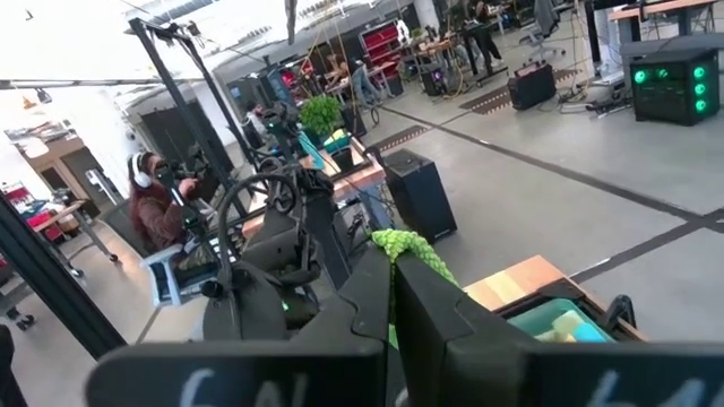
Prompt: The point at (126, 219) closer than the point at (532, 183)?
Response: yep

Prompt: Tell me the distance from the viewpoint to the point at (394, 268). [feet]
Response: 0.3 feet

Prompt: depth of the point at (584, 71)
[feet]
Response: 14.6 feet

Prompt: Determine whether the point at (70, 256) is located at a distance greater than 7 feet from the camera.
Response: yep

Prompt: From the camera, how far is the point at (700, 65), in feet?
Response: 8.4 feet

Prompt: Tell me how far into the scene the point at (716, 59) sits, measured from the camera. [feet]
Response: 8.4 feet

